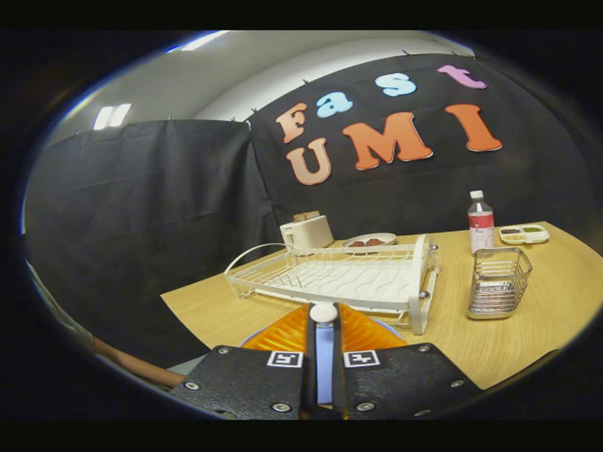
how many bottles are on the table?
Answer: just one
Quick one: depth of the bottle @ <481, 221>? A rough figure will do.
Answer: 0.33 m
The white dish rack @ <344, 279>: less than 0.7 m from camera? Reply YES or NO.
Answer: YES
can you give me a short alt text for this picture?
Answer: fisheye view of a gripper facing a table with kitchen items
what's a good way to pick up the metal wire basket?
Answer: grip it gently by its rim or one side and lift it straight up so it stays level.
